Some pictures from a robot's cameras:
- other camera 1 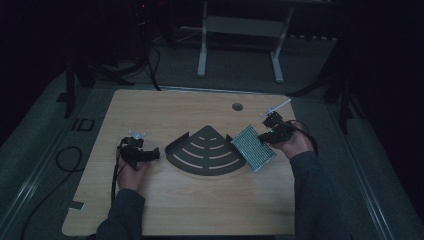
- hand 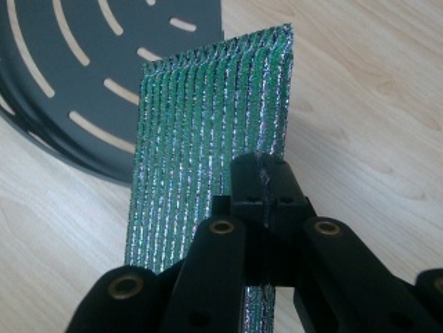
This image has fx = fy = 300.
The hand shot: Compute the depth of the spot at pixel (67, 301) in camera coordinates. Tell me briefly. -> I'd say 232 mm.
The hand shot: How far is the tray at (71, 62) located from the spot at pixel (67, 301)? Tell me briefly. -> ~197 mm
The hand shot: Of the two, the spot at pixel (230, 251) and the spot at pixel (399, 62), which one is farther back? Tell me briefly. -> The spot at pixel (399, 62) is more distant.
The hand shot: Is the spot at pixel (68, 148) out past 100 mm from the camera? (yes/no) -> yes
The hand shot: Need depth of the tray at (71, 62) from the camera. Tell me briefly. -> Depth: 263 mm.
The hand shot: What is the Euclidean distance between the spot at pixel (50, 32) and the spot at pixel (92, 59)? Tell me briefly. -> I'd say 46 mm.
